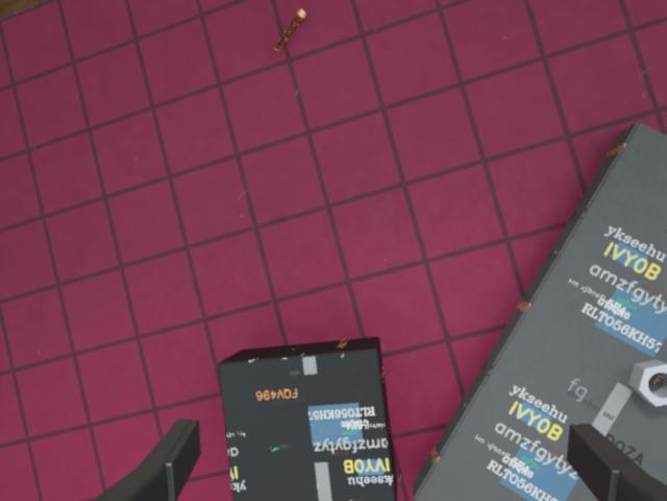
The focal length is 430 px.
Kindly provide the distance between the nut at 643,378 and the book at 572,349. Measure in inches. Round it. 1 in
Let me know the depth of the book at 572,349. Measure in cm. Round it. 19 cm
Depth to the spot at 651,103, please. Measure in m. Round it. 0.20 m
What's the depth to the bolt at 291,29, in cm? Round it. 23 cm
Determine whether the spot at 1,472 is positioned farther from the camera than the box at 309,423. Yes
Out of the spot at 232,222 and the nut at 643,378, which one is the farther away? The spot at 232,222
